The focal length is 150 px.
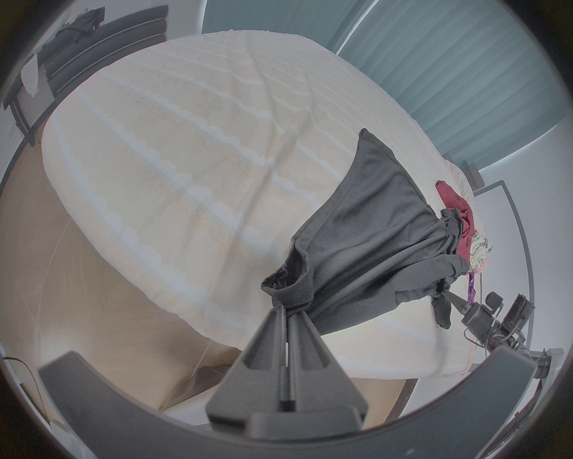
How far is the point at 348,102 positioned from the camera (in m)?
0.340

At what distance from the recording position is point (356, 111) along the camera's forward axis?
339 millimetres

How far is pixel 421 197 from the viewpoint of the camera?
0.972 ft

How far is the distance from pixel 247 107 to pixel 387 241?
29.2 cm

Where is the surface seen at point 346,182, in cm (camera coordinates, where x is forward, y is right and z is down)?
(21.6, 8.9, -7.0)

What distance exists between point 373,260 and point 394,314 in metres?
0.100

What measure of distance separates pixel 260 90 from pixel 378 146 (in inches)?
10.45

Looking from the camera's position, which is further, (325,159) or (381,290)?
(325,159)

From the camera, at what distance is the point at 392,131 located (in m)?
0.412

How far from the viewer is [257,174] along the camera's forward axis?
0.550 ft

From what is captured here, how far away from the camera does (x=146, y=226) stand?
0.371 feet

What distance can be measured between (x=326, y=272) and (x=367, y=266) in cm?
6.6

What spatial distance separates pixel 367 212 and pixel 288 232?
0.129 metres

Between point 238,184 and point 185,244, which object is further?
point 238,184

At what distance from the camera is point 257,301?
13.3 centimetres

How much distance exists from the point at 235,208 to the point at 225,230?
0.081ft

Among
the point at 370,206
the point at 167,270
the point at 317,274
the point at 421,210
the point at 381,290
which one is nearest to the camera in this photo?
the point at 167,270

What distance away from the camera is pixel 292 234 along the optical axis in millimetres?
163

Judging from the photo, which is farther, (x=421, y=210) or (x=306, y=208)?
(x=421, y=210)

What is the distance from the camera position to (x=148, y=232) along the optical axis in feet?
0.371

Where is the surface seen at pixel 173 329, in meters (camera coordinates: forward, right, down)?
(0.386, -0.372, 0.332)

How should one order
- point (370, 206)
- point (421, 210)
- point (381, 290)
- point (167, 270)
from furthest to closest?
point (421, 210), point (370, 206), point (381, 290), point (167, 270)

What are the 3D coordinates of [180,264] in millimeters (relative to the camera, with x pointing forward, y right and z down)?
(118, -93, 31)
